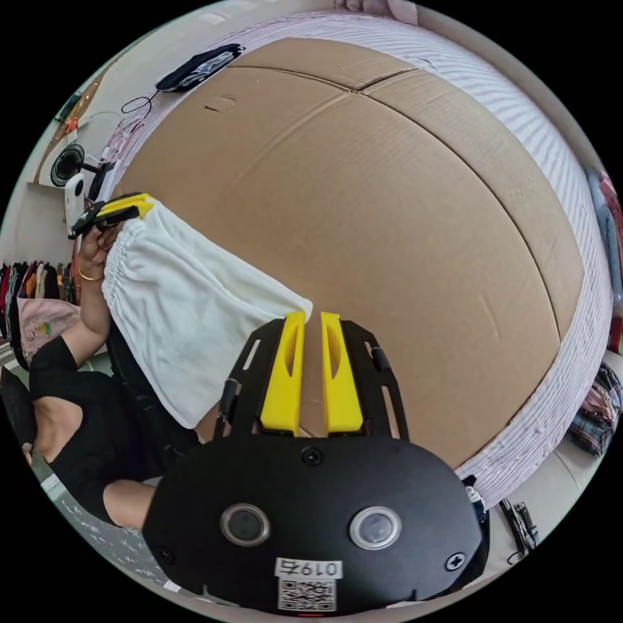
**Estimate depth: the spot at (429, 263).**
~346 mm.

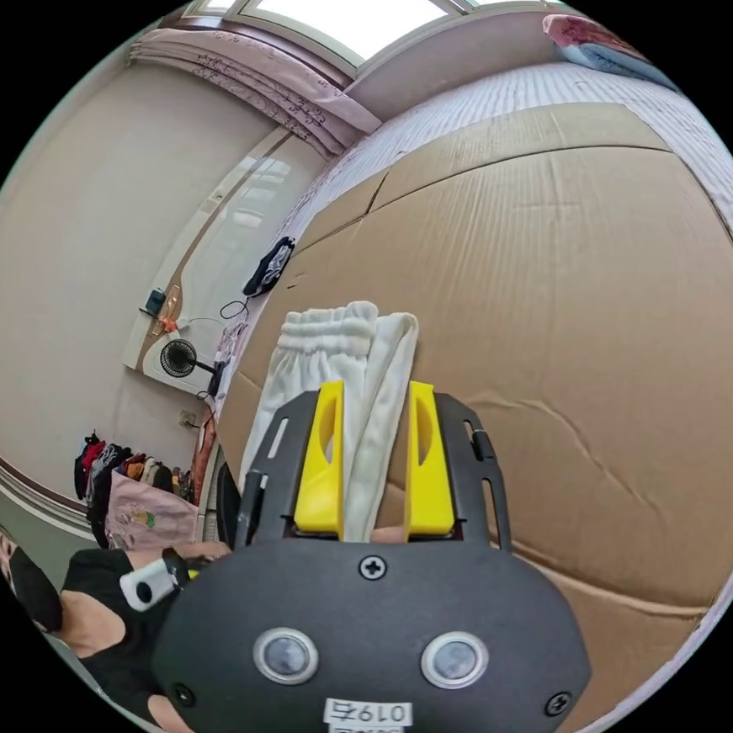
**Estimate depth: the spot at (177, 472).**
~2623 mm.

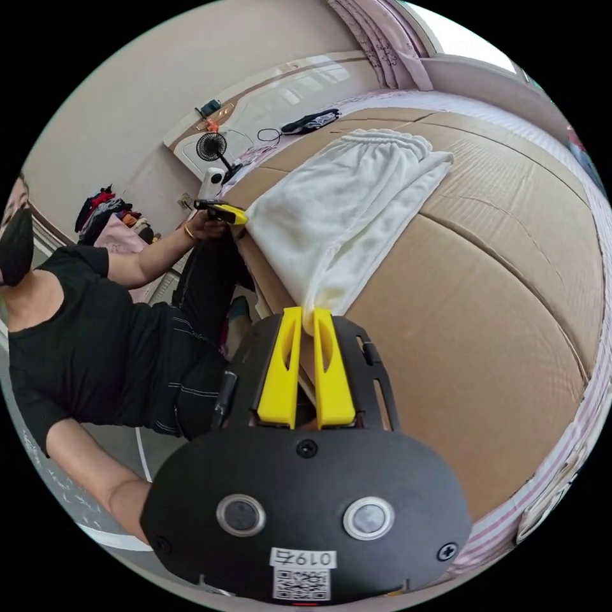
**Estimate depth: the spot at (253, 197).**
~1013 mm.

